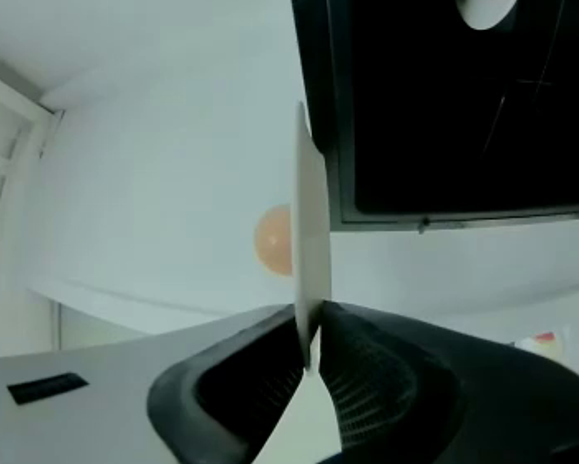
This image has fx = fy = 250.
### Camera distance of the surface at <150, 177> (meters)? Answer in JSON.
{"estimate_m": 0.850}

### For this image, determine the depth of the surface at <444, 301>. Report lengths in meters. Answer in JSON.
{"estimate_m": 0.579}

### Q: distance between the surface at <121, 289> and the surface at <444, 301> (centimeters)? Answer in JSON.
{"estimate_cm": 102.0}

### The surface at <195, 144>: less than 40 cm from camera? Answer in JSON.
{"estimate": false}

